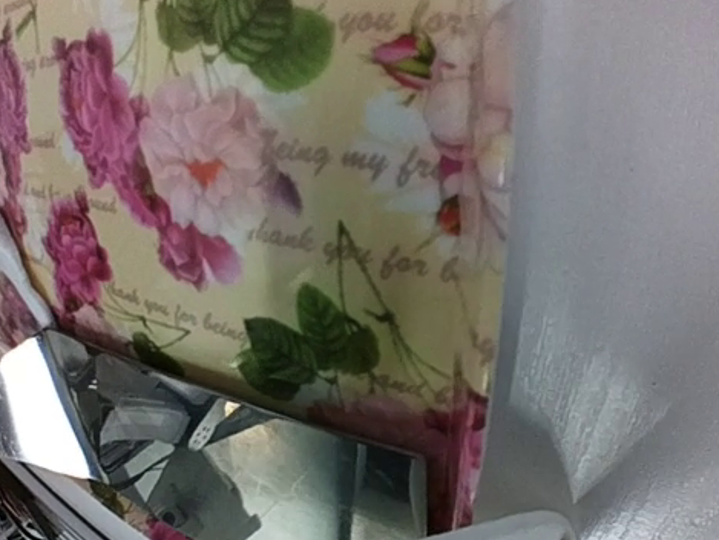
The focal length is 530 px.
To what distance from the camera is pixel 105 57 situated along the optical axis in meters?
0.094

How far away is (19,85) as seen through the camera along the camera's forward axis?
115 mm

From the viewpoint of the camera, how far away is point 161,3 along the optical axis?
0.082 metres

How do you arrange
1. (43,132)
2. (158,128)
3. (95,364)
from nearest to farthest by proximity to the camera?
(158,128) → (43,132) → (95,364)

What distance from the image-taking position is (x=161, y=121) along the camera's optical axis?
9.3 cm

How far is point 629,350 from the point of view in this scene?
0.069m

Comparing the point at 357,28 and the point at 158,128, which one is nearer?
the point at 357,28

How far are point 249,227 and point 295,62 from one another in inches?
1.22

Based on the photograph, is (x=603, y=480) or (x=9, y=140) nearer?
(x=603, y=480)

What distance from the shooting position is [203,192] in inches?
3.73

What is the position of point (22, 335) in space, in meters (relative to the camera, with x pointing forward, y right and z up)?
(0.185, -0.138, -0.024)

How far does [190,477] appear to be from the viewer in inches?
5.34

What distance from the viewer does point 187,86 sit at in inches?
3.40

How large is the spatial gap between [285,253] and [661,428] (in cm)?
6.9

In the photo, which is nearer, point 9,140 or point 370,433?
point 370,433

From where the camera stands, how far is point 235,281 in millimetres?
100

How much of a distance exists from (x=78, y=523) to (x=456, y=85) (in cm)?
37.9

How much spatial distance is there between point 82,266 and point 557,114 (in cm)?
12.2

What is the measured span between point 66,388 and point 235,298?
3.48 inches

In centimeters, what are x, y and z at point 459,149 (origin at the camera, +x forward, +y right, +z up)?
(6.8, 1.3, 1.6)

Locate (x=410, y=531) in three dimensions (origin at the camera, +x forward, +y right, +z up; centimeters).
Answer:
(10.1, 1.0, -5.5)

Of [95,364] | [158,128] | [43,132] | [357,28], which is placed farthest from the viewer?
[95,364]

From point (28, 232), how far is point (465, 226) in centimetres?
13.6
